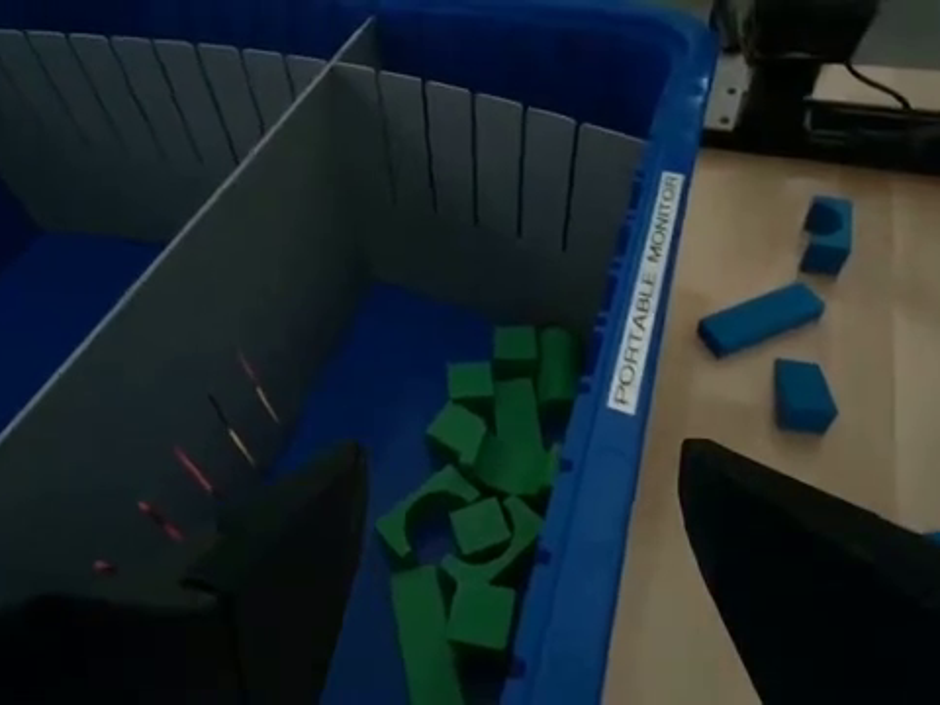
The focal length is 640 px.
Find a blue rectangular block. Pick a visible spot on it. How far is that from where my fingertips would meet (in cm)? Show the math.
Where the fingertips would meet: at (531, 469), depth ≈ 11.0 cm
Blue rectangular block: at (788, 306), depth ≈ 46.7 cm
Forward = object depth − fingertip depth = 46.7 − 11.0 = 35.7 cm
Right of the fingertips ≈ 22.3 cm
Down from the fingertips ≈ -5.8 cm
Distance = √(forward² + right² + down²) = √(35.7² + 22.3² + (-5.8)²) = 42.5 cm
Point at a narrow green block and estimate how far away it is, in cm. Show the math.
Pixel: (449, 490)
Edge pixels: (388, 546), (463, 477)
Apparent size = √((463 − 388)² + (546 − 477)²) = 102 px
Actual size ≈ 6.1 cm
Distance from the camera = focal length × actual size / apparent size = 640 × 6.1 / 102 = 38.3 cm
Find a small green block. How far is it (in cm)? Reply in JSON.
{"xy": [482, 606], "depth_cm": 31.3}
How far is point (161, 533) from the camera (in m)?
0.333
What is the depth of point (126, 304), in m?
0.271
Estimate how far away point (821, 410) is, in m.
0.405
